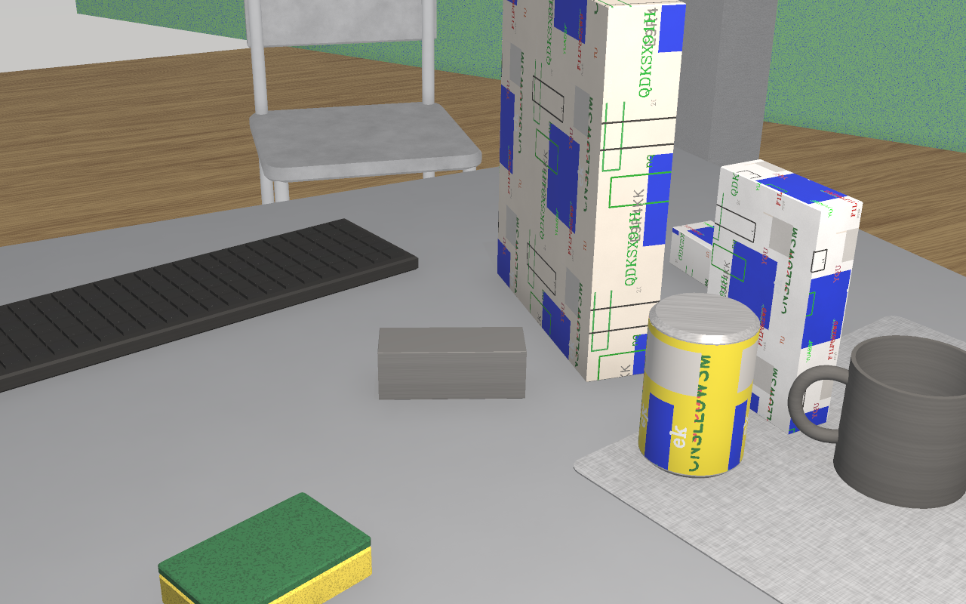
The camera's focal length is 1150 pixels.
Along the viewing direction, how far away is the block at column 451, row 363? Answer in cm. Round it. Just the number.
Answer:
87
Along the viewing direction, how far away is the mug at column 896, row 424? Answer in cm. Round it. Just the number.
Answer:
74
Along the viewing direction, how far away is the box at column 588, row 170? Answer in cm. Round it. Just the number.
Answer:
85
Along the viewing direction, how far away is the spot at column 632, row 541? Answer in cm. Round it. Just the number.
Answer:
73
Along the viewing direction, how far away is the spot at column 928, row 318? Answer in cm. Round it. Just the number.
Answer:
103
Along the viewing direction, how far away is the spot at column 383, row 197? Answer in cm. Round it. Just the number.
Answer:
129
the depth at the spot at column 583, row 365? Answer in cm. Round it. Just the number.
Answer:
91
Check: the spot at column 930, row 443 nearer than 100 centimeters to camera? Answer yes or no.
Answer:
Yes
